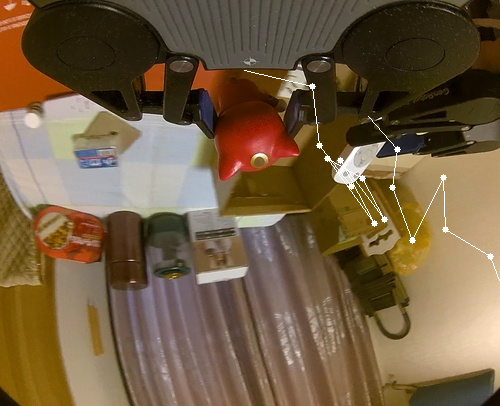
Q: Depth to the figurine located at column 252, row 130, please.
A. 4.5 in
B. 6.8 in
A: A.
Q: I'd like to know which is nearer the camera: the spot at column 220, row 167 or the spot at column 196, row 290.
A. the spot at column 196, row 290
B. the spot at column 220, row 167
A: B.
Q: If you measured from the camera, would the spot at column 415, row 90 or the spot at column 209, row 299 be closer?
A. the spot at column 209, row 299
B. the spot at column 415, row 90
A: B.
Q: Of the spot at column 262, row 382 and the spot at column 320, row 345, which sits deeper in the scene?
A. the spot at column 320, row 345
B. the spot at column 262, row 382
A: A.
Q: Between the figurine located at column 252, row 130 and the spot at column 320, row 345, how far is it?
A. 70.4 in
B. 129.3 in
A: A.
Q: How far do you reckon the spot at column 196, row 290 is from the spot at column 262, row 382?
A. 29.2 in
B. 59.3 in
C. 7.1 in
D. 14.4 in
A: A.
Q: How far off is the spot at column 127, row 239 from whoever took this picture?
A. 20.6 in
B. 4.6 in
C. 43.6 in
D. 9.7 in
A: A.
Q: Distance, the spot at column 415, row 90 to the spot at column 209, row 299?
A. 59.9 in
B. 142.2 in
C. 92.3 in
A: A.
